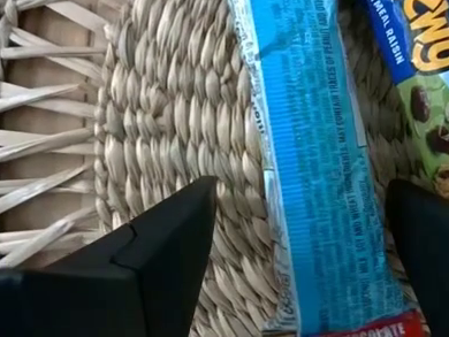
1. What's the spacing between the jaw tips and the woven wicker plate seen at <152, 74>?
6.7 centimetres
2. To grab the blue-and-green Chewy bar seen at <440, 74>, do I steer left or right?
right
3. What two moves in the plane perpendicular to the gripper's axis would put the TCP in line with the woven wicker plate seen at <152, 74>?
5.2 centimetres to the left, then 3.1 centimetres up
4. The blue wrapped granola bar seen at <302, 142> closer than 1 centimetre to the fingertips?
no
